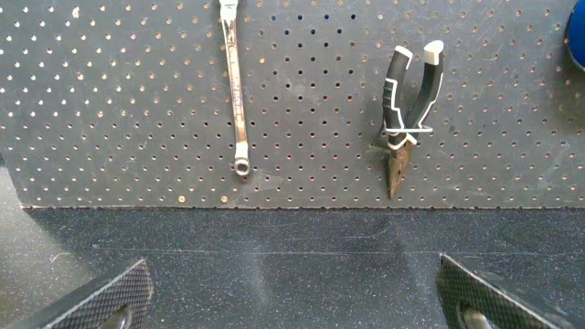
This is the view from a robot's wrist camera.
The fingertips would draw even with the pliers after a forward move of 21 cm.
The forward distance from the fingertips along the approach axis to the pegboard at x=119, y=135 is 23 cm.
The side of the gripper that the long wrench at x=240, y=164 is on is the left.
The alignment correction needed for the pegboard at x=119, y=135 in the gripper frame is 21 cm left and 5 cm down.
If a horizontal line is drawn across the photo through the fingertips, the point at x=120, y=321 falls below it.
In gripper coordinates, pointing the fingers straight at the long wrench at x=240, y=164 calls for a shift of 7 cm left and 8 cm down.
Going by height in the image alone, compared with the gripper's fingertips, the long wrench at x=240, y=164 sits higher.
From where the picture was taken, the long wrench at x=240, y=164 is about 34 cm away.
